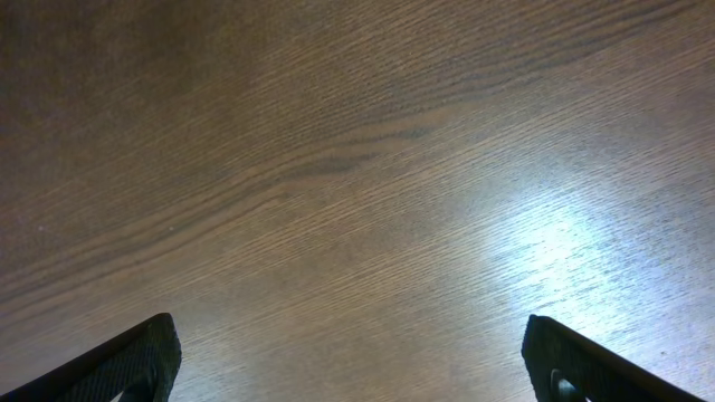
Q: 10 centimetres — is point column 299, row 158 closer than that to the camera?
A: no
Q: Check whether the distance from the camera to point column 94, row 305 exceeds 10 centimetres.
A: yes
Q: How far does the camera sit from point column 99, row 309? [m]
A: 0.262
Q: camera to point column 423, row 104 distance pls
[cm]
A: 22.3
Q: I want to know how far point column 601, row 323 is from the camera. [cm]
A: 26.5
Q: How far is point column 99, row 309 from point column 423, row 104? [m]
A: 0.270
